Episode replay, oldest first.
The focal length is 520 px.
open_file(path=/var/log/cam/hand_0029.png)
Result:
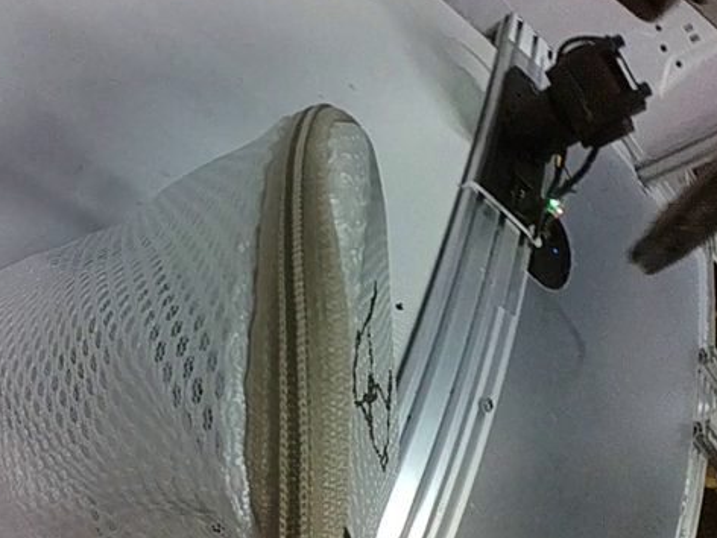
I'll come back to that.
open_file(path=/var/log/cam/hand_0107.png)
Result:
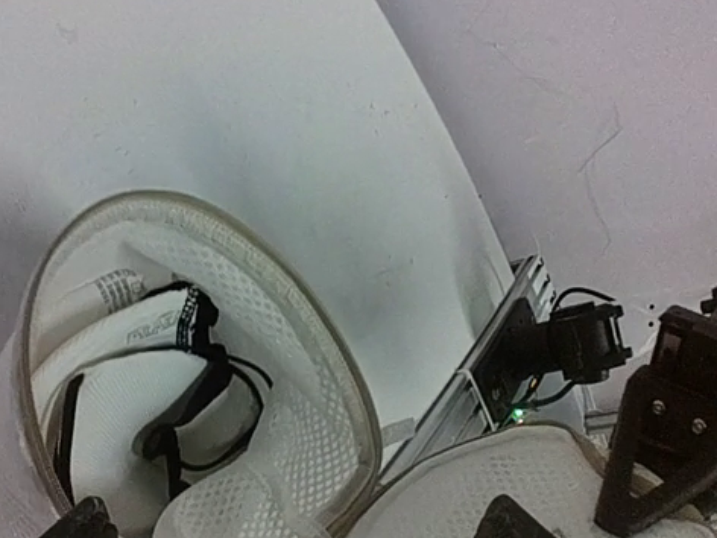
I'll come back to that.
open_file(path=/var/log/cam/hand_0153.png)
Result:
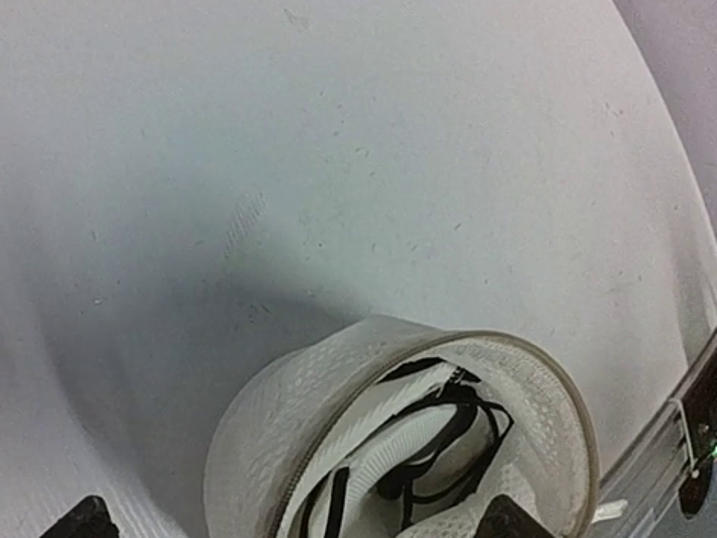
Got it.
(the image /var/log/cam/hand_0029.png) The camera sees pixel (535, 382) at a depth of 0.434 m.
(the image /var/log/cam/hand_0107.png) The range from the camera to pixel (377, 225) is 0.513 m.
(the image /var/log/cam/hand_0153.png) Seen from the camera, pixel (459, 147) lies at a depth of 0.370 m.
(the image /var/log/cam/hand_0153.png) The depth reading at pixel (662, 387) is 0.459 m.
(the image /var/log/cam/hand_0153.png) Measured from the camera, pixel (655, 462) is 0.423 m away.
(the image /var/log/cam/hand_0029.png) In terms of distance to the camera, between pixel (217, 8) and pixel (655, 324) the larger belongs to pixel (655, 324).
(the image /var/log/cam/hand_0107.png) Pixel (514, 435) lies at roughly 0.213 m from the camera.
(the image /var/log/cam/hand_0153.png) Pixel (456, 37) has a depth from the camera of 0.394 m.
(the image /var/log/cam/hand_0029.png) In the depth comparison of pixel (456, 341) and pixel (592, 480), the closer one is pixel (456, 341).
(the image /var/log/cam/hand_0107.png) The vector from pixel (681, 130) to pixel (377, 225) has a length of 0.432 m.
